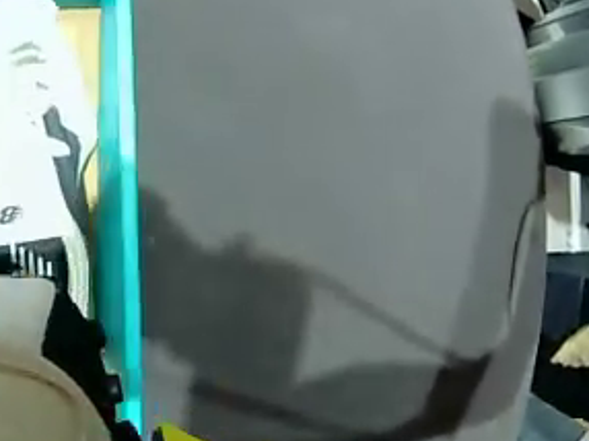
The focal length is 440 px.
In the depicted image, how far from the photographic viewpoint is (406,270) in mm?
470

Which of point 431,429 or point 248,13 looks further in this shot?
point 431,429

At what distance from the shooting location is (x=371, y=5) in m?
0.461

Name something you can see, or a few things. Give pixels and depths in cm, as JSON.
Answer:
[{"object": "white shoe", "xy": [21, 155], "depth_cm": 22.1}]

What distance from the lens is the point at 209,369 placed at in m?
0.374

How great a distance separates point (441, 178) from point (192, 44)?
12.15 inches

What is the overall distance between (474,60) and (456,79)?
0.061m

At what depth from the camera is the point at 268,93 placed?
40.0cm

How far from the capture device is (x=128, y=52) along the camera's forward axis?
21.1 cm

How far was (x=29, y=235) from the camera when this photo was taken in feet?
0.687

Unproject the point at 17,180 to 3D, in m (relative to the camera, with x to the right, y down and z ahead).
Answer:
(-0.156, -0.027, 0.213)

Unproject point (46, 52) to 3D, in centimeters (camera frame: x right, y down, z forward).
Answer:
(-16.1, -12.3, 25.2)

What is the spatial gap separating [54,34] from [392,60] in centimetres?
35.2

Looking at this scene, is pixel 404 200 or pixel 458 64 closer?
pixel 404 200

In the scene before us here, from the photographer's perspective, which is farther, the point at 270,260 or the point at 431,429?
the point at 431,429

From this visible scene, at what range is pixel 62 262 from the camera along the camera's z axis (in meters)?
0.235

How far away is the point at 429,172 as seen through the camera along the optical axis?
0.486m

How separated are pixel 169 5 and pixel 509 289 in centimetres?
53.9
